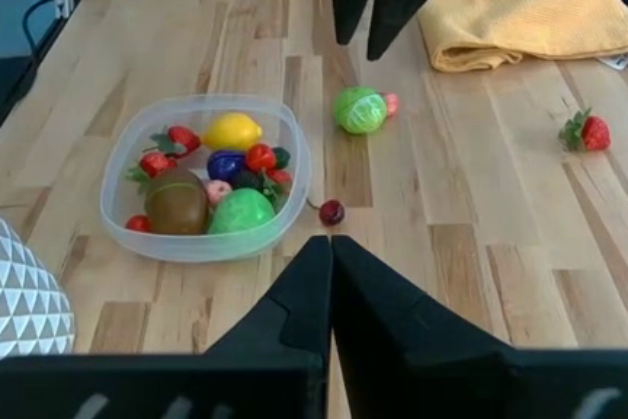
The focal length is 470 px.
- Which of the tiny cherry at (x=330, y=210) or the green ball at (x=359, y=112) sits with a smaller gap to the image's upper border? Answer in JSON.
- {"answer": "the green ball"}
- Suppose the image is rotated so its left edge becomes the top edge. Would the strawberry at (x=586, y=131) be above or below the tiny cherry at (x=330, y=210)? Answer in JSON.
- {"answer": "below"}
- If this photo were mirrored by mistake, on which side of the green ball would the strawberry at (x=586, y=131) appear, left or right? Answer in JSON.
- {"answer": "left"}
- Should the operator aim the camera further right or left to frame the yellow cloth at (x=550, y=13) in the middle? Answer in JSON.
- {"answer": "right"}
